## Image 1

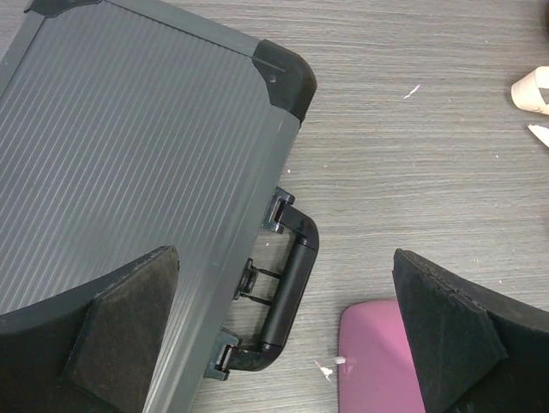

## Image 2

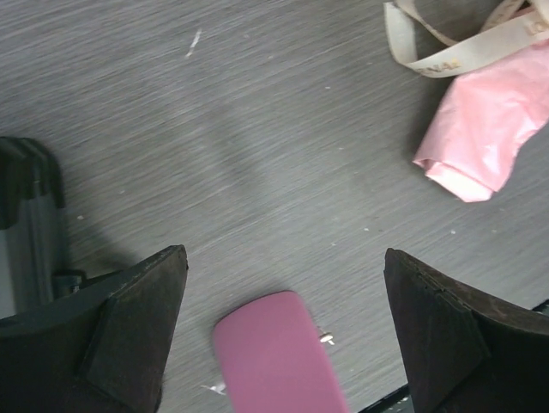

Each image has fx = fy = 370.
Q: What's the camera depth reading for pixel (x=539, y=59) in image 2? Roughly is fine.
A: 282 millimeters
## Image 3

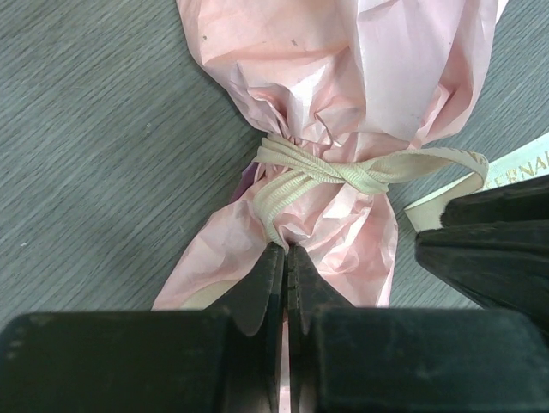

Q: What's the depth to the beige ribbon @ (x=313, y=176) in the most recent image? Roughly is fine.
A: 136 millimeters
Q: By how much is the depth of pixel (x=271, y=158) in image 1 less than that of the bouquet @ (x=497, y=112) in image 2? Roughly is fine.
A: 62 millimeters
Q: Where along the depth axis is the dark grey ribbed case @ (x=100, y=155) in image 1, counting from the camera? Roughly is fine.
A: 246 millimeters
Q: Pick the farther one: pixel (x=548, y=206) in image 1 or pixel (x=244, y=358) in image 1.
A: Pixel (x=548, y=206) in image 1
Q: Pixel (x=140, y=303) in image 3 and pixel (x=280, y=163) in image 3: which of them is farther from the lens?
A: Pixel (x=140, y=303) in image 3
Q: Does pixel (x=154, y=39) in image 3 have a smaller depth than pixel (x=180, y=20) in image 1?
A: Yes
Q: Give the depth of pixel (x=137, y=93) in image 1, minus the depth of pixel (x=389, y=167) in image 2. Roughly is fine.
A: -85 millimeters
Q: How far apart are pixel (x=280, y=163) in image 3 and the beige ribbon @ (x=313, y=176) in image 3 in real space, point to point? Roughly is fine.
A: 14 millimeters
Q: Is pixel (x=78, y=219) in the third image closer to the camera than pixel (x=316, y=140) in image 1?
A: Yes
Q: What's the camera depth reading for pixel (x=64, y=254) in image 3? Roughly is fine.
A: 166 millimeters
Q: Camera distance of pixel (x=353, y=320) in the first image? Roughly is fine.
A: 317 millimeters
